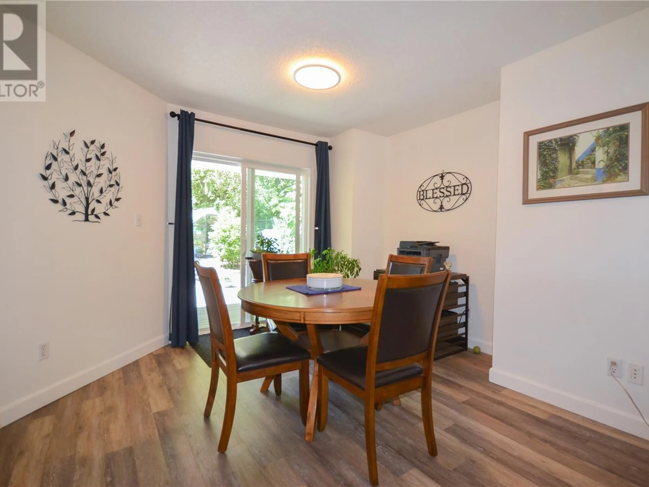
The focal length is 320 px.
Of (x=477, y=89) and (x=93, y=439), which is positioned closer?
(x=93, y=439)

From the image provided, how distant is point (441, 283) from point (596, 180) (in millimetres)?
1358

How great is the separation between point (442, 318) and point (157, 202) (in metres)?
2.97

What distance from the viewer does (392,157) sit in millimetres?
4123

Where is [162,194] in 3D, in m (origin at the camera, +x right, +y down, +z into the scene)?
(-1.61, -0.49, 3.16)

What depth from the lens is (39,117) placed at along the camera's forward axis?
203cm

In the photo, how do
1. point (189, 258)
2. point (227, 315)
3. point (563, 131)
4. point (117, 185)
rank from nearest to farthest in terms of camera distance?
point (227, 315)
point (563, 131)
point (117, 185)
point (189, 258)

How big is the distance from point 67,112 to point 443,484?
3153 mm

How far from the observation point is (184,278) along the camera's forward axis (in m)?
3.13

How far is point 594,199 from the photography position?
196 cm

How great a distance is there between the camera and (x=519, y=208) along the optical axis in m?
2.32

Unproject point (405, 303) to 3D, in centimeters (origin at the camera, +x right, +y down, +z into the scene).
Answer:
(36, 26, 137)

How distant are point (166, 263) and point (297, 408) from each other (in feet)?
6.68

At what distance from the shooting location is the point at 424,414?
157cm

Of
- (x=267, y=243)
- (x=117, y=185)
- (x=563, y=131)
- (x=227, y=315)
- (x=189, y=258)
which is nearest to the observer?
(x=227, y=315)

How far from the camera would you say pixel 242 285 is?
12.7ft

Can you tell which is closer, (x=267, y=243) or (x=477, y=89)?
(x=477, y=89)

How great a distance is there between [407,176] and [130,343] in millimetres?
3406

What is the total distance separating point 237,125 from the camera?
361 centimetres

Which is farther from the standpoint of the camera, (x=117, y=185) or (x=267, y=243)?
(x=267, y=243)

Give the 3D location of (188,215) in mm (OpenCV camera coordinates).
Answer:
(-1354, -278, 3161)

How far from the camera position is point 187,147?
10.4 ft

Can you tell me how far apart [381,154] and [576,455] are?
3477 millimetres
